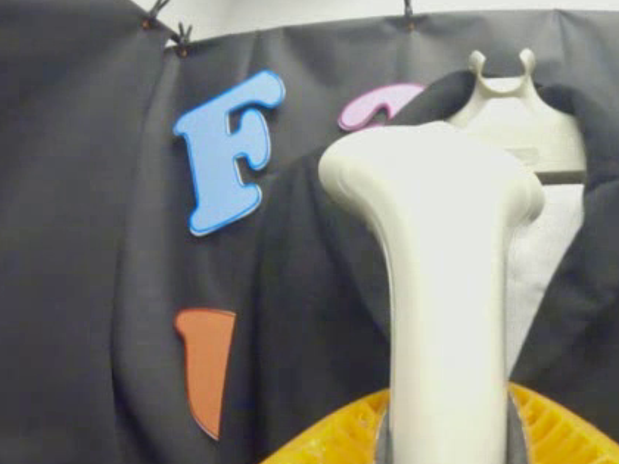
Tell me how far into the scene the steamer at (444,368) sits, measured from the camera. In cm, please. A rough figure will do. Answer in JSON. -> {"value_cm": 12}
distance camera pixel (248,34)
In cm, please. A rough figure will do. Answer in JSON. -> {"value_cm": 103}
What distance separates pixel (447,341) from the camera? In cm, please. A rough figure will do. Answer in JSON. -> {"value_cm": 12}
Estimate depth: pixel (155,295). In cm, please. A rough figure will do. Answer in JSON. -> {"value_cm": 84}
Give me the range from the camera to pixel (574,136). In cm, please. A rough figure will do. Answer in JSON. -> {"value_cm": 32}
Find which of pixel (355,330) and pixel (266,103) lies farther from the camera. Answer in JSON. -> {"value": "pixel (266,103)"}
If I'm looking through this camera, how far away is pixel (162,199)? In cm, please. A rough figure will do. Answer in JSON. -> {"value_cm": 91}
